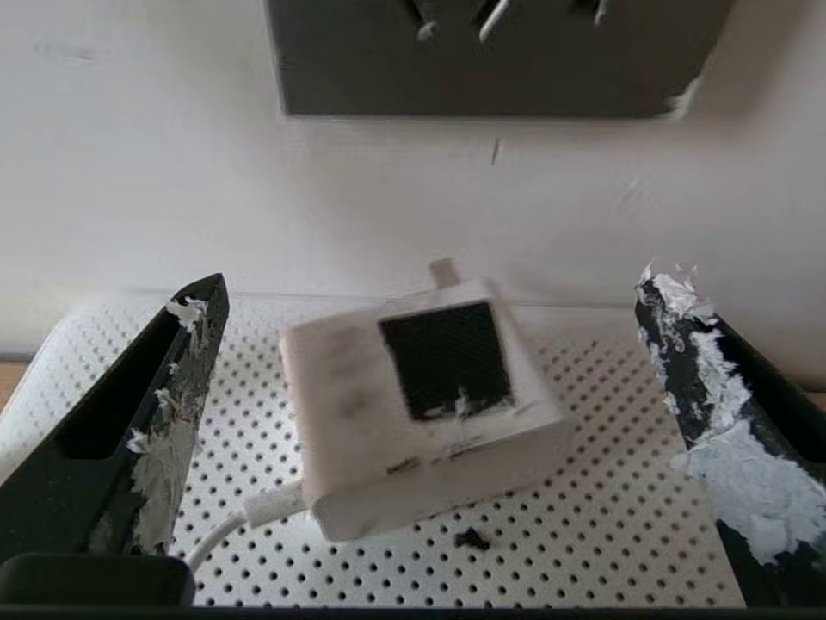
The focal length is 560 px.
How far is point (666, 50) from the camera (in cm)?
11.6
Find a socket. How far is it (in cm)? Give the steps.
Position in the image: (490, 60)
Edges: (275, 60), (708, 60)
Apparent size = 708 - 275 = 433 px
Real size ≈ 9.2 cm
Depth = focal length × real size / apparent size = 560 × 9.2 / 433 = 11.9 cm
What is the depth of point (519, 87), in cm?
12.3
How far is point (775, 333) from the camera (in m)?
0.193
